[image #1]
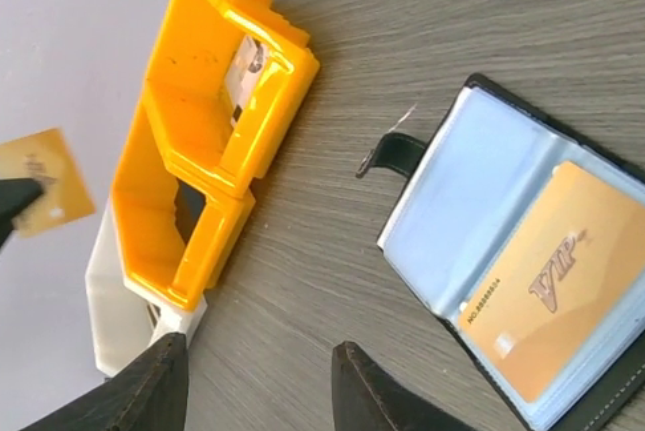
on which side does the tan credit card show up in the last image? right
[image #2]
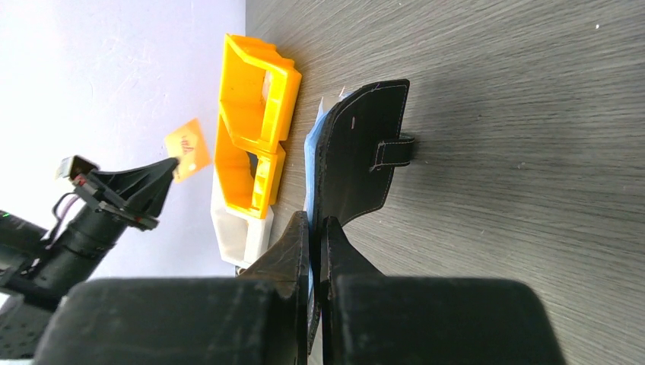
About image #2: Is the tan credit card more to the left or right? left
